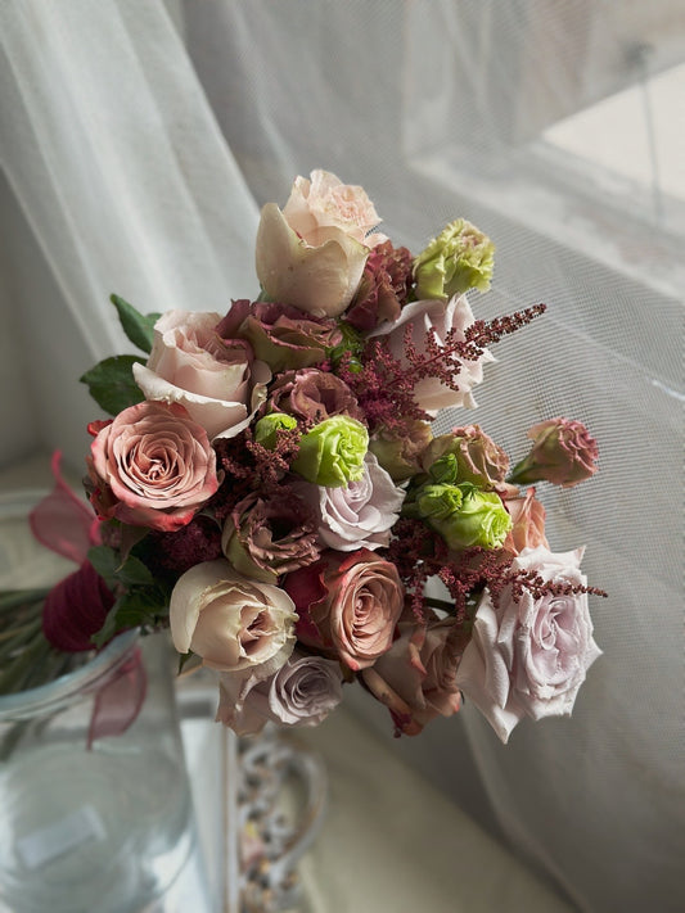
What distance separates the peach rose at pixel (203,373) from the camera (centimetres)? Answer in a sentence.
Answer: The peach rose at pixel (203,373) lies at roughly 63.2 cm from the camera.
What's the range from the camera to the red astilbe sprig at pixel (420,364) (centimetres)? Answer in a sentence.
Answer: The red astilbe sprig at pixel (420,364) lies at roughly 65.1 cm from the camera.
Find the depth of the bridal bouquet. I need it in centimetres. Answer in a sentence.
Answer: From where the picture was taken, the bridal bouquet is about 62.7 cm away.
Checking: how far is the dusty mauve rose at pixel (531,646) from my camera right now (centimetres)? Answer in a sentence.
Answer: Along the camera's viewing axis, the dusty mauve rose at pixel (531,646) is 64.2 cm out.
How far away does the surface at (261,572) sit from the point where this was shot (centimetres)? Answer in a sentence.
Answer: Along the camera's viewing axis, the surface at (261,572) is 63.4 cm out.
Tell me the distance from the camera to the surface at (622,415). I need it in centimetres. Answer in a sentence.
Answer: The camera is separated from the surface at (622,415) by 76.2 cm.
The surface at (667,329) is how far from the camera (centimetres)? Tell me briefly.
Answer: The surface at (667,329) sits 74.1 cm from the camera.
